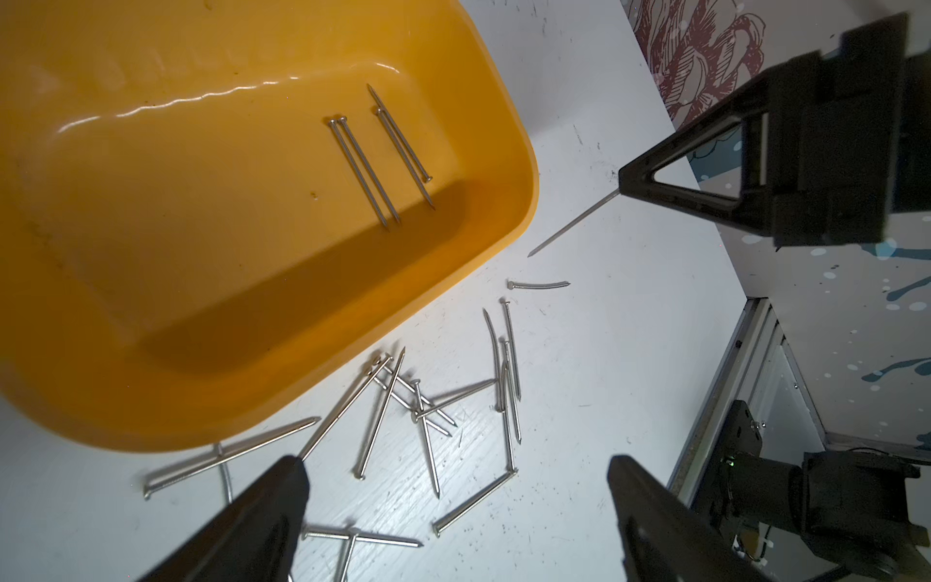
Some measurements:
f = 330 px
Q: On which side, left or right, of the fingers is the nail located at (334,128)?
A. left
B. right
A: A
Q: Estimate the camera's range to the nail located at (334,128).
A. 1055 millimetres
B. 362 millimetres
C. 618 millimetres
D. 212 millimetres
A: D
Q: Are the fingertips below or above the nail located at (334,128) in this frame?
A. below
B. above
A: A
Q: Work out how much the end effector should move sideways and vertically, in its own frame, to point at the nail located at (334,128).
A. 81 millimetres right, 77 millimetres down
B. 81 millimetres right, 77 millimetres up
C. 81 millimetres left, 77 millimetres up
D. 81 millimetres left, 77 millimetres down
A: C
